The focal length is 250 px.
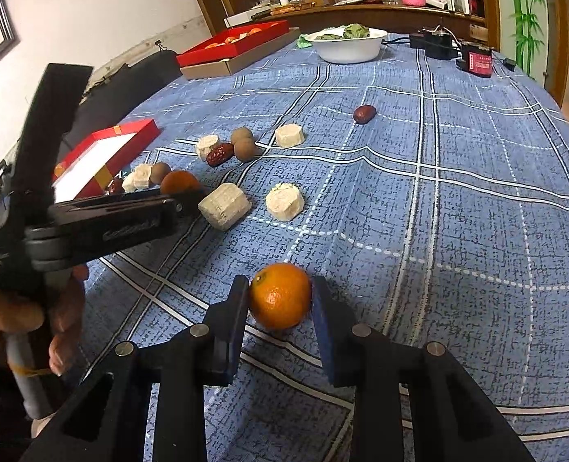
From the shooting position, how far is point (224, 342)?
0.07 metres

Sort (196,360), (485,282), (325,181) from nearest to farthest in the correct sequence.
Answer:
(196,360)
(485,282)
(325,181)

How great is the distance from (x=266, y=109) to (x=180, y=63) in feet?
1.60

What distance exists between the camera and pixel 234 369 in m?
0.07

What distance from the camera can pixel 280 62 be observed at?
43.9 centimetres

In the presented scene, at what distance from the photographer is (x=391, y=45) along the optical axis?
40.4 cm

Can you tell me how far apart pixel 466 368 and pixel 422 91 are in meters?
0.30

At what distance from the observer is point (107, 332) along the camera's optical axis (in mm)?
139

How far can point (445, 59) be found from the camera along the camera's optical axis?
31.7 centimetres

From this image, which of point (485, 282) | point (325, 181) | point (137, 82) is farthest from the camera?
point (137, 82)

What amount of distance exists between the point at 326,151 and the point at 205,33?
183.2 cm

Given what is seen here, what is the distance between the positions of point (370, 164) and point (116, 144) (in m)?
0.45

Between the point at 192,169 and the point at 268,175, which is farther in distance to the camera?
the point at 192,169

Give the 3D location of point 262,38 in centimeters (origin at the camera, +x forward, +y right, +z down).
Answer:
(48.9, -5.3, -48.1)

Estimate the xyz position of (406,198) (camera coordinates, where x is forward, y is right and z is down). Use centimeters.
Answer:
(15.6, 8.4, -2.2)

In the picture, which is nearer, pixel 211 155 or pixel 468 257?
pixel 468 257

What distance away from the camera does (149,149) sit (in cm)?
32.7

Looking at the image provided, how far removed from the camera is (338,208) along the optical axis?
0.16 m

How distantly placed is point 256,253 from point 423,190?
124mm

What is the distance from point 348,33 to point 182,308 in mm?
485

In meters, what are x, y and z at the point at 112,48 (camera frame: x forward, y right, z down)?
(0.952, -1.052, -1.120)

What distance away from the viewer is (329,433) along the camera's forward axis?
3.27 inches

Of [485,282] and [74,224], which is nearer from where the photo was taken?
[74,224]
